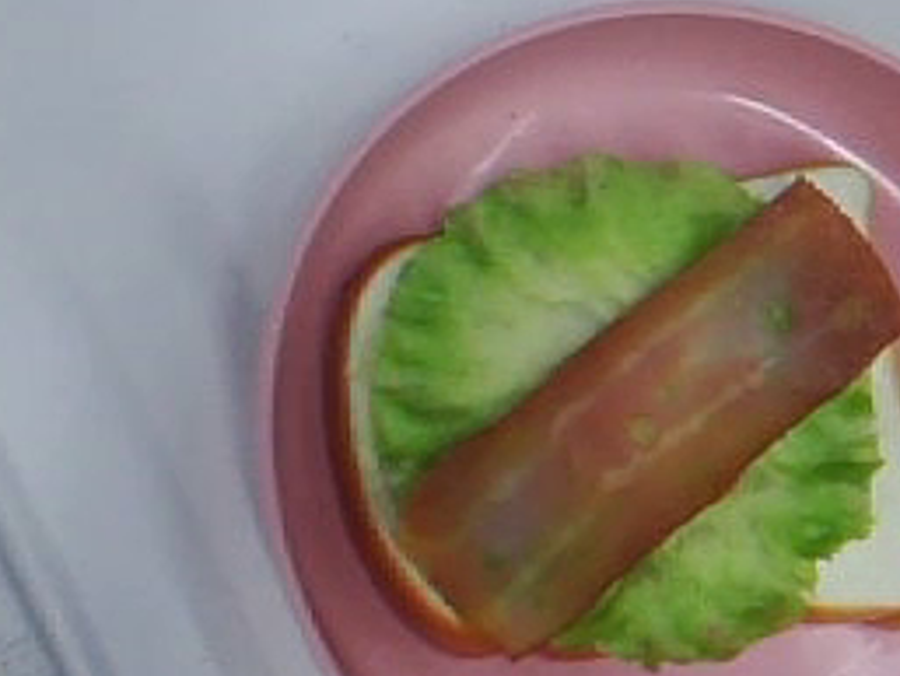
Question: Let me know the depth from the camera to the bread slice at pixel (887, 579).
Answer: roughly 39.1 cm

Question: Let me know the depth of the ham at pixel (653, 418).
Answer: roughly 37.4 cm

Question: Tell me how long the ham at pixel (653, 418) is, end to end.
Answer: roughly 12.5 cm

